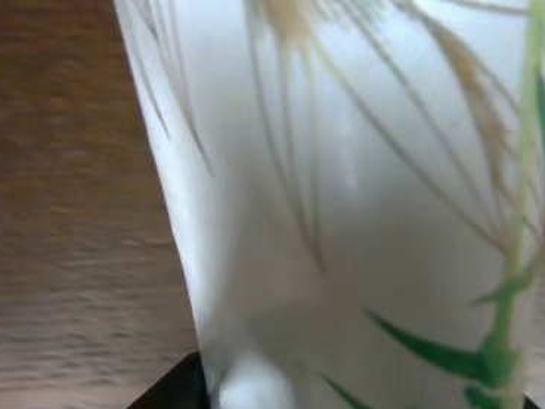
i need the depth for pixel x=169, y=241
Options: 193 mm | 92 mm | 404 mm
92 mm
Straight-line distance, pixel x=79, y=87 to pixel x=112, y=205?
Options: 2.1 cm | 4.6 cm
2.1 cm
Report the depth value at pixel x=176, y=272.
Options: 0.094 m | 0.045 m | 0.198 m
0.094 m
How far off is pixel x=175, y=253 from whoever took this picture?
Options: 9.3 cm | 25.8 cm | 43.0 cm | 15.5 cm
9.3 cm
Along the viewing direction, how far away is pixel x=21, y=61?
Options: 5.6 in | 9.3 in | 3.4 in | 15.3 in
3.4 in
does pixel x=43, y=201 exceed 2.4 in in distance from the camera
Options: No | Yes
Yes
